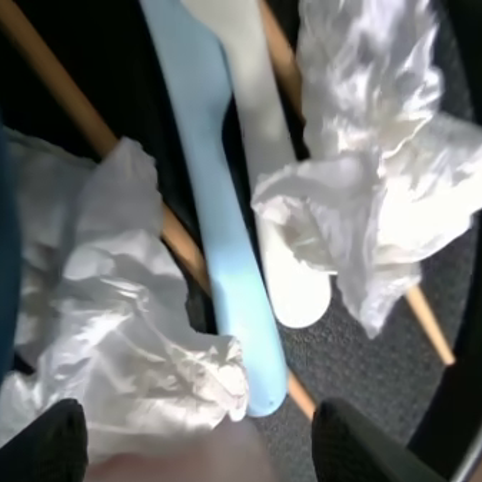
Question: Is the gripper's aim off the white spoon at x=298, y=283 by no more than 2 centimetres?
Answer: No.

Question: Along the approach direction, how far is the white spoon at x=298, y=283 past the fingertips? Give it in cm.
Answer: About 6.3 centimetres.

